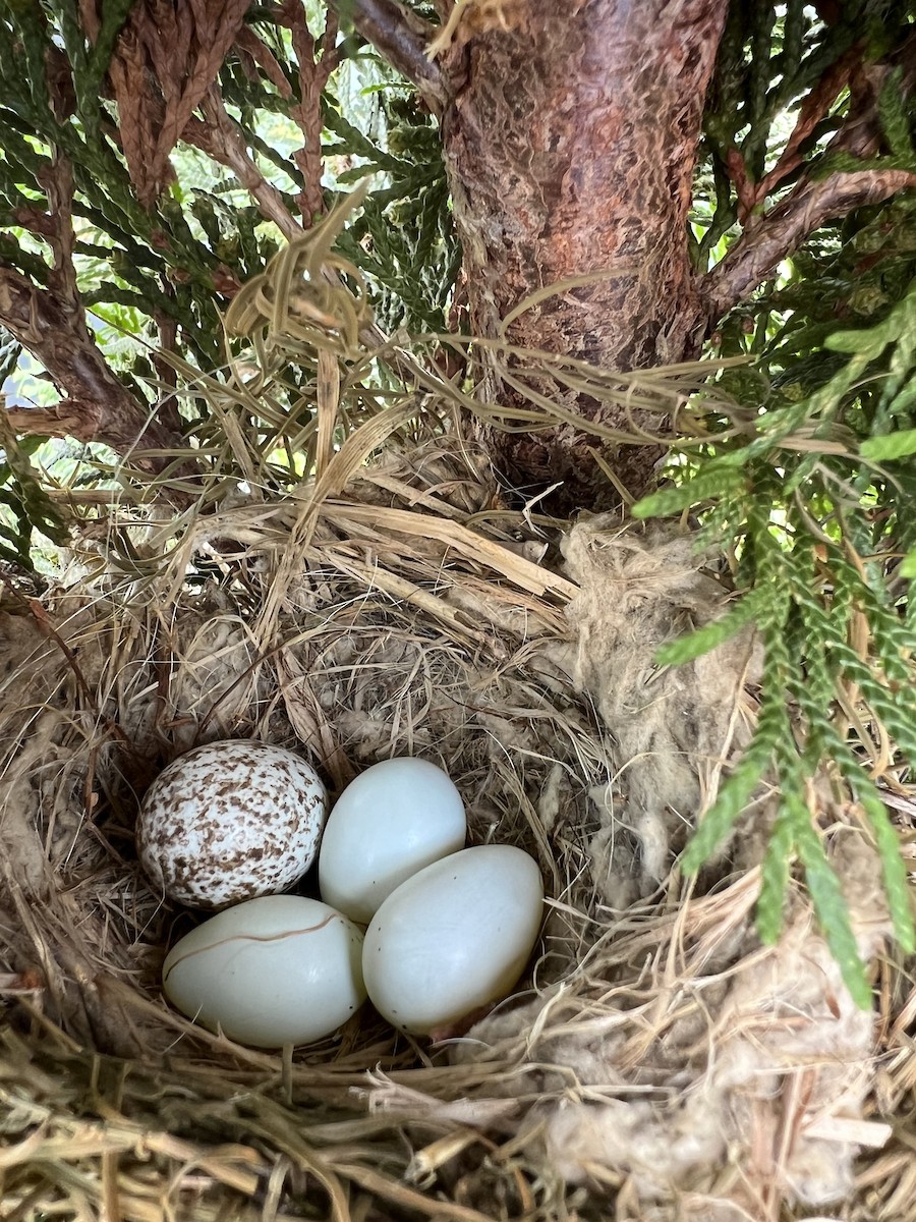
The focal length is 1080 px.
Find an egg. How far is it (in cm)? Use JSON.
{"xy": [268, 971], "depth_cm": 9.7}
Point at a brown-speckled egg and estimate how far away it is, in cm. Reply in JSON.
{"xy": [230, 823], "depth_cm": 10.5}
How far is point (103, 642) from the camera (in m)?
0.109
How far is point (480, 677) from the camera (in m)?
0.111
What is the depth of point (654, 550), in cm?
9.5
